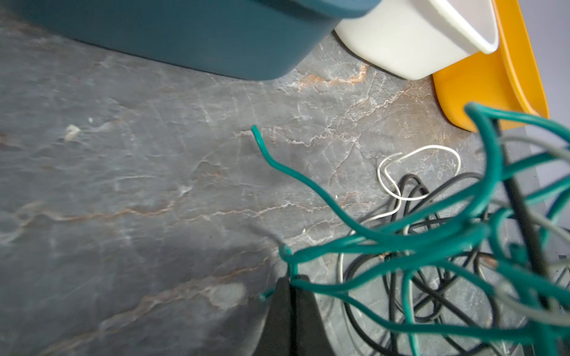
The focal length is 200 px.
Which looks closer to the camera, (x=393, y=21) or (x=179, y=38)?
(x=179, y=38)

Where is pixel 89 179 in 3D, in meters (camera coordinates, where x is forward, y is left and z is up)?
(0.076, 0.076, -0.002)

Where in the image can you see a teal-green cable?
[401, 243]

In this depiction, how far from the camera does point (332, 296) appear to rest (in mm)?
123

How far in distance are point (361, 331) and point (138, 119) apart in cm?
16.4

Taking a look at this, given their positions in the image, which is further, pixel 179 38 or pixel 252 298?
pixel 252 298

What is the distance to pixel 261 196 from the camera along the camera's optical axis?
11.1cm

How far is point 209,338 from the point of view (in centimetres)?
8.7

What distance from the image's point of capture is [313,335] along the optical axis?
61 mm

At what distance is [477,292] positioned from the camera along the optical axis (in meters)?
0.22

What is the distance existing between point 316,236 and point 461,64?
240mm

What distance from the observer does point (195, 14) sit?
64 millimetres

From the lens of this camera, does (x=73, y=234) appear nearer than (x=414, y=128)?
Yes

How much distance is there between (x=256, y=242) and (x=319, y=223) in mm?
42

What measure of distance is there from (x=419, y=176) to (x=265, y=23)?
194 mm

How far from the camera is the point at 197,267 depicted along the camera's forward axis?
0.293 ft

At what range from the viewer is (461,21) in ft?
0.42

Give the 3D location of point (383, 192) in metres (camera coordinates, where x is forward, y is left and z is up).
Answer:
(0.164, -0.077, -0.013)
